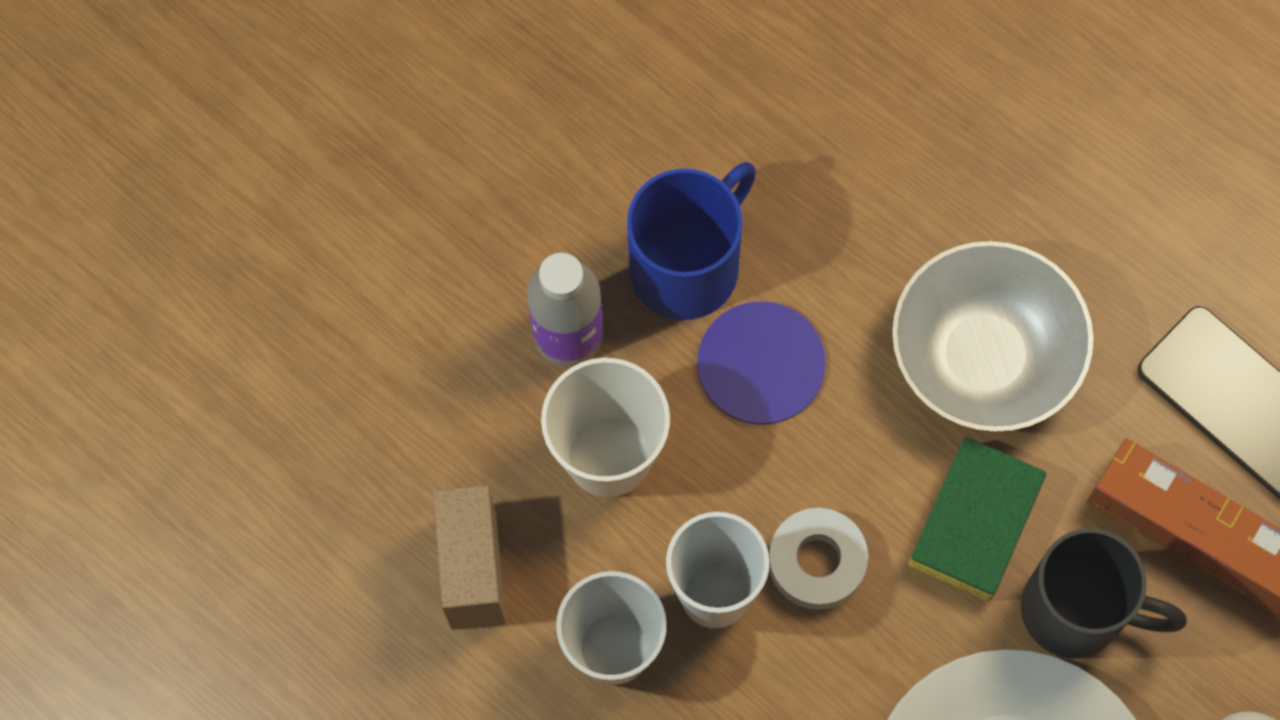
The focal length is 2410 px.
Q1. In the actual world, the point at x=1268, y=399 is how far from the cup near x=606, y=424?
A1. 1.6 ft.

Q2. Need depth of the point at x=570, y=363 from the camera.
A2. 5.8 ft.

Q3. Depth reading at the coaster near x=761, y=362?
A3. 5.8 ft.

Q4. Tell me the distance between the camera and the cup near x=606, y=424.
A4. 5.8 ft.

